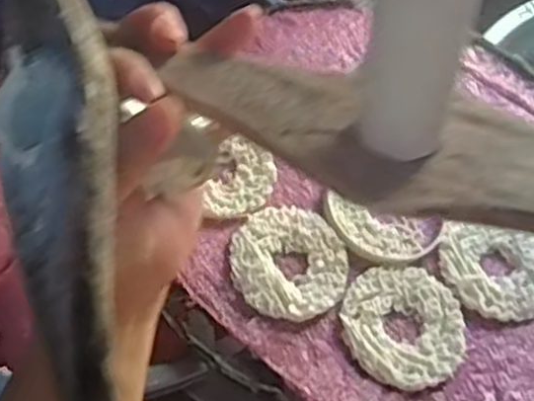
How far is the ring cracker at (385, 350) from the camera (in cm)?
50.0
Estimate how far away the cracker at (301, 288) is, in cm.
52.1
